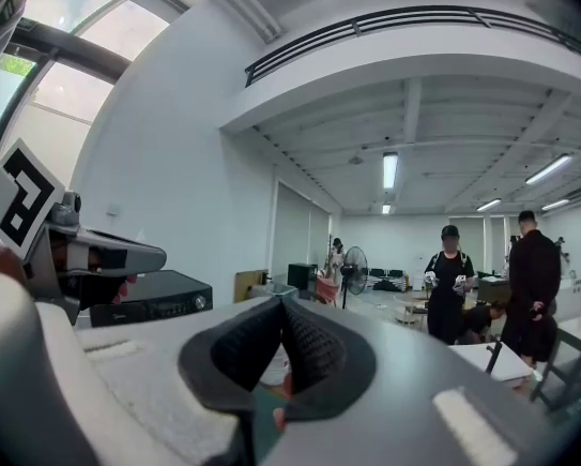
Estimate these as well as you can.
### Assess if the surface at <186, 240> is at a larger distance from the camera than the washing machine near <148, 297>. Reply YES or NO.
YES

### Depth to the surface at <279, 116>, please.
1.67 m

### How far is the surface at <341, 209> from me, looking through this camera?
5.38 m

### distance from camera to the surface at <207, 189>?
1.52 m

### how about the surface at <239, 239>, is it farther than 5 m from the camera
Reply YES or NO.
NO

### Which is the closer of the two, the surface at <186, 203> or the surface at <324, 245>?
the surface at <186, 203>

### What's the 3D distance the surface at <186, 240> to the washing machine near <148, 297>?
0.96 m

